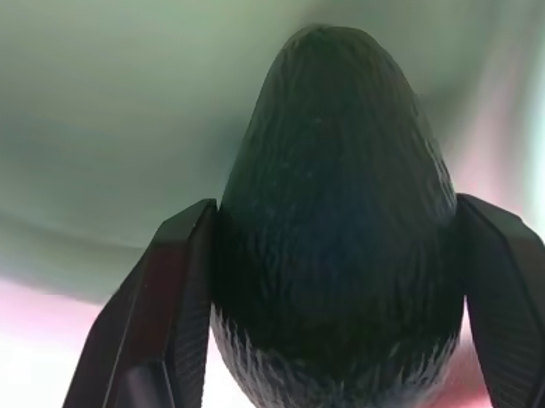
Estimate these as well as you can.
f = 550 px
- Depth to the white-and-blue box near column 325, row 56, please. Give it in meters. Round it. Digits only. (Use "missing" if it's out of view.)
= missing
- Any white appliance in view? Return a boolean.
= False
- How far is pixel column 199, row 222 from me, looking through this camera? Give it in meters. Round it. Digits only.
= 0.11
